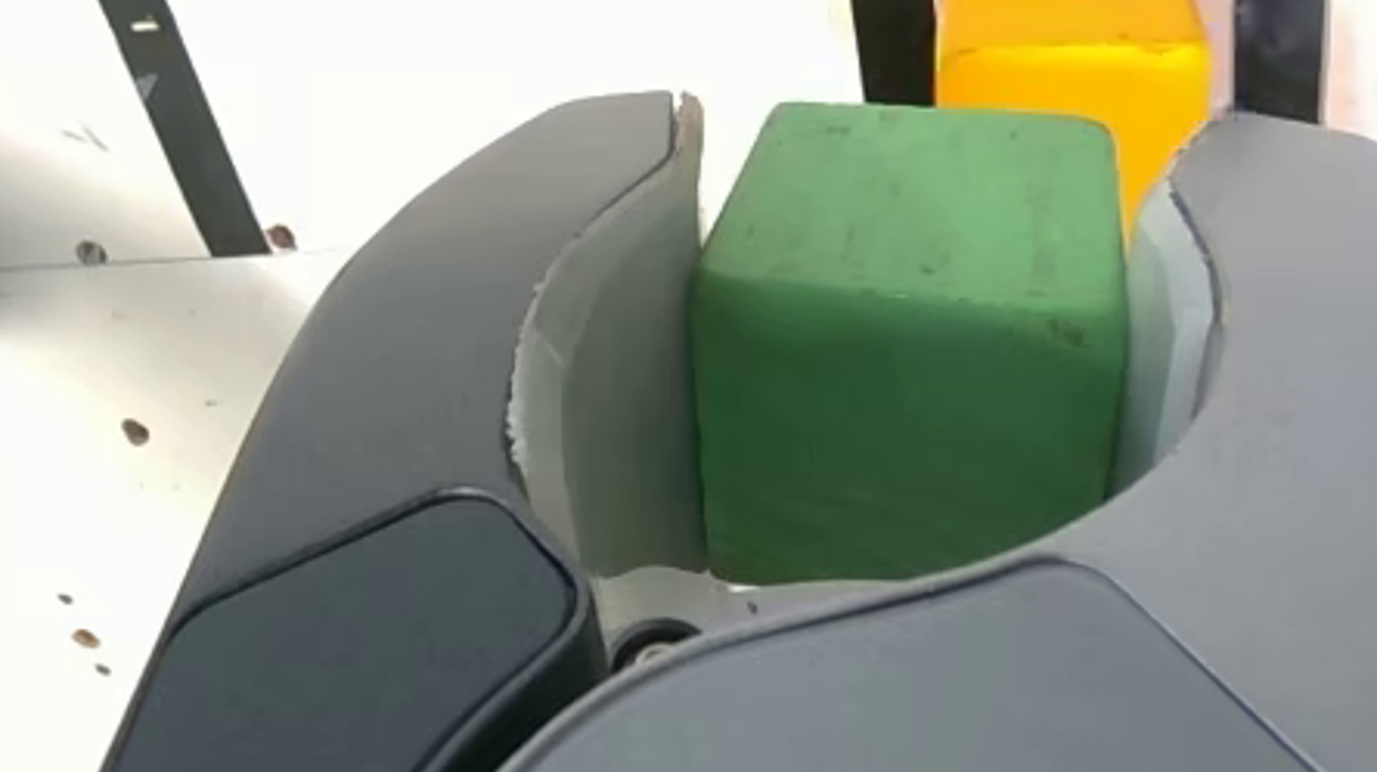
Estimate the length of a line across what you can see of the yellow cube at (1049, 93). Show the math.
Physical span: about 3.9 cm
Edges: (938, 93), (1211, 93)
Span in pixels = 1211 - 938 = 273 px
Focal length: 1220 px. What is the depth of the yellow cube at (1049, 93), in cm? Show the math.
Depth = focal length * physical span / span in pixels = 1220 * 3.9 / 273 = 17.4 cm
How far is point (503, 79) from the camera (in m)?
0.295
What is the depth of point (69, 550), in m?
0.424
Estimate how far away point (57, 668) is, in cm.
46.2
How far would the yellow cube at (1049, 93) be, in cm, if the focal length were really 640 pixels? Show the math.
Depth = focal length * physical span / span in pixels = 640 * 3.9 / 273 = 9.1 cm
